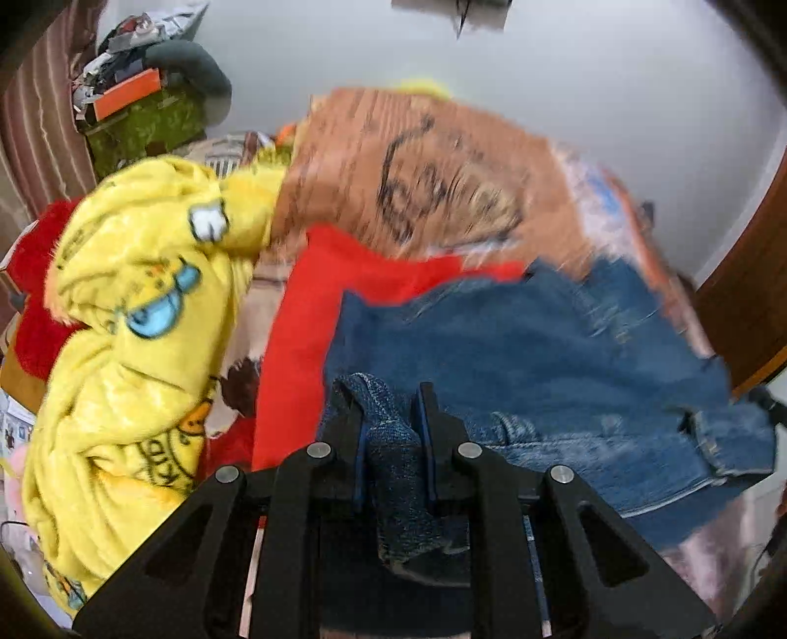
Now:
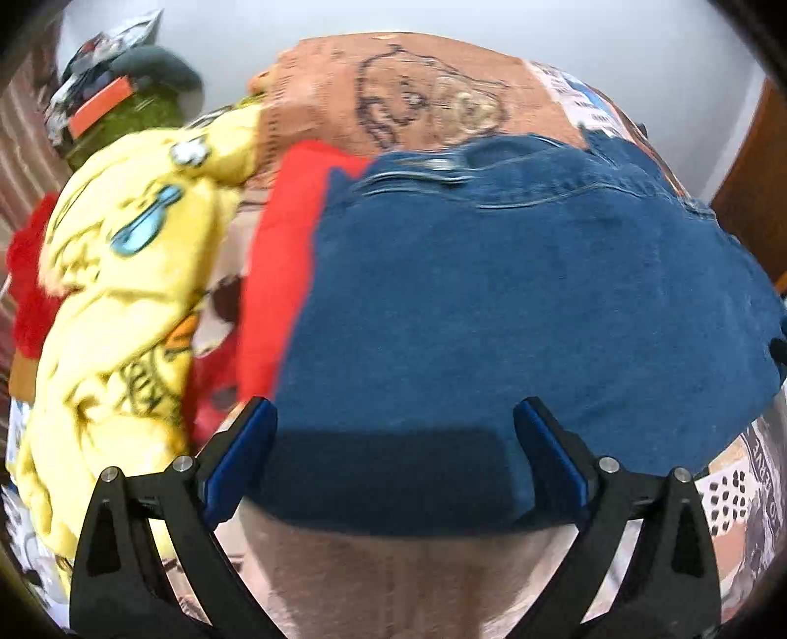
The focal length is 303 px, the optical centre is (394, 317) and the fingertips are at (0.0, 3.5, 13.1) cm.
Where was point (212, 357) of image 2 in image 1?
[221, 439]
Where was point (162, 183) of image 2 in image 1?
[180, 259]
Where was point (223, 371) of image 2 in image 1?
[229, 450]
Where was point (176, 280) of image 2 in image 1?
[193, 373]
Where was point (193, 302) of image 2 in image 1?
[206, 389]
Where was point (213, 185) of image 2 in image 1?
[229, 261]
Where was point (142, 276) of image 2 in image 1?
[160, 364]
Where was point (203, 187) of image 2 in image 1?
[219, 264]
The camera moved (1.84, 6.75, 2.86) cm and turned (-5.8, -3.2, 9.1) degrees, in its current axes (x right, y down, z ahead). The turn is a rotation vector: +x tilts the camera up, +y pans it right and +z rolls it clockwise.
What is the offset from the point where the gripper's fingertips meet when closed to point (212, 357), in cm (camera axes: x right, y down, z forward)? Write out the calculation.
Match in image 1: (221, 439)
Lens distortion: too large to triangulate
Depth by eye: about 18.4 cm
Right of the camera: about -12.9 cm
Down from the camera: about 2.8 cm
Offset = (right, down, depth) - fingertips = (-12.9, 2.8, 18.4) - (0.0, 3.5, 13.1) = (-12.9, -0.7, 5.3) cm
Between the fingers? no
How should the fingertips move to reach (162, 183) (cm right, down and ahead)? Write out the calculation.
Match in image 1: (180, 259)
Lens distortion: too large to triangulate
Depth by eye: about 16.7 cm
Right of the camera: about -18.2 cm
Down from the camera: about -10.5 cm
Offset = (right, down, depth) - fingertips = (-18.2, -10.5, 16.7) - (0.0, 3.5, 13.1) = (-18.2, -14.0, 3.6) cm
Between the fingers? no
